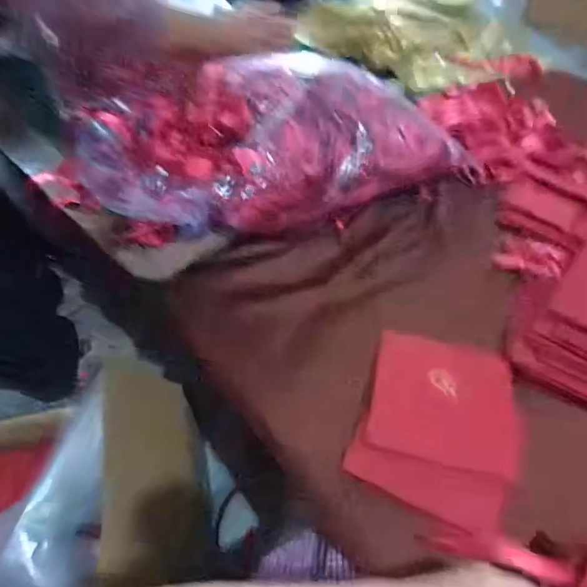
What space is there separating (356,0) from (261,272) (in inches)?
37.75

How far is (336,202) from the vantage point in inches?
24.83

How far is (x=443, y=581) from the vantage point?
13.14 inches

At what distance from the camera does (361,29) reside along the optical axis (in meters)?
0.983

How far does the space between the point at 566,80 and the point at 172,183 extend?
0.921m

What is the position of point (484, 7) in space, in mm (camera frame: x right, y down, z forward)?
(515, -771, 1243)

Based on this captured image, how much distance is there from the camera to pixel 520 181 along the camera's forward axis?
0.693 meters

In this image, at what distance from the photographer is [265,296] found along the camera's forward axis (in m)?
0.613

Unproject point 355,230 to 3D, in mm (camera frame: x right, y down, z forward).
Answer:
(86, -87, 637)

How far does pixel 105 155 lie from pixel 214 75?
190mm

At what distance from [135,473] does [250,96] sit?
574 mm

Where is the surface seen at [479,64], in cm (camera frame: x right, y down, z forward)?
(40.0, -49.2, 99.1)

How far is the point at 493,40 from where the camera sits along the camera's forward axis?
1026 millimetres

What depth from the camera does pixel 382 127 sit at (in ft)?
2.083

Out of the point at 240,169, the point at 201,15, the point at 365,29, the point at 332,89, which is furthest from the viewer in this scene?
the point at 365,29

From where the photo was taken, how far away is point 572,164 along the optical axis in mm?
721

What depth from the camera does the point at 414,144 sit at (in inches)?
25.33

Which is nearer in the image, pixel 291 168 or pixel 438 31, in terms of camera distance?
pixel 291 168

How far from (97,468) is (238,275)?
0.306m

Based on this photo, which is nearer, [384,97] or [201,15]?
[384,97]

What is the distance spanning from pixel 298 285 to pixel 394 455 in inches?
10.34

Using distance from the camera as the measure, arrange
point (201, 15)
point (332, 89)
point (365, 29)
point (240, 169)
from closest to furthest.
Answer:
point (240, 169), point (332, 89), point (201, 15), point (365, 29)
